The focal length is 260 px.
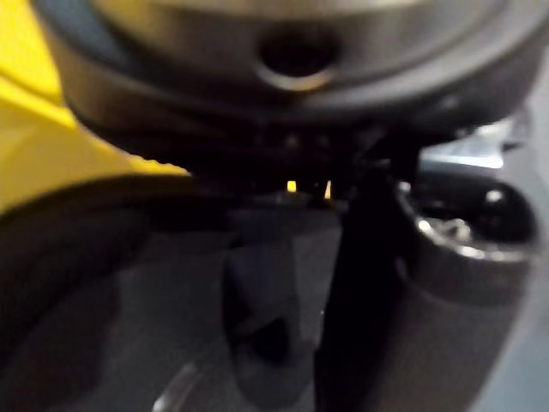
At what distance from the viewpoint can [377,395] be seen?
0.198ft

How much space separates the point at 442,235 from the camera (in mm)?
45

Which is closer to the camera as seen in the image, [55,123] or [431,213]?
[431,213]

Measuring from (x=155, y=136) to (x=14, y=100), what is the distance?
0.249ft

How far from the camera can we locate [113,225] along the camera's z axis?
0.198 ft

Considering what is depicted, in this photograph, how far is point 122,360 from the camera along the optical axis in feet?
0.373

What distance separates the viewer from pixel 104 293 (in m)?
0.115

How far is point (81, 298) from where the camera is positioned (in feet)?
0.354

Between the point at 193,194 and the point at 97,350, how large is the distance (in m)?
0.090

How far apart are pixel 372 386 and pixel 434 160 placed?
5.3 centimetres

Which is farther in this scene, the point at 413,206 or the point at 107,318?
the point at 107,318

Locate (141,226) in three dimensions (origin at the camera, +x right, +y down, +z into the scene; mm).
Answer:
(-36, 2, 64)

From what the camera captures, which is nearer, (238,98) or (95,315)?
(238,98)

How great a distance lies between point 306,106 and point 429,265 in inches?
1.43

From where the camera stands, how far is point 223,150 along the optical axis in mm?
56

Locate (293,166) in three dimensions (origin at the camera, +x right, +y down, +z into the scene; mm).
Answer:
(2, -13, 64)

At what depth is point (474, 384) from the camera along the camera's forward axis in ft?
0.189

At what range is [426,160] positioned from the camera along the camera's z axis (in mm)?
51

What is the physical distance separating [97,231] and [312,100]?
2.16 inches

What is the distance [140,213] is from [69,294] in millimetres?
24

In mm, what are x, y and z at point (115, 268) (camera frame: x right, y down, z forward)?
(-43, 12, 65)
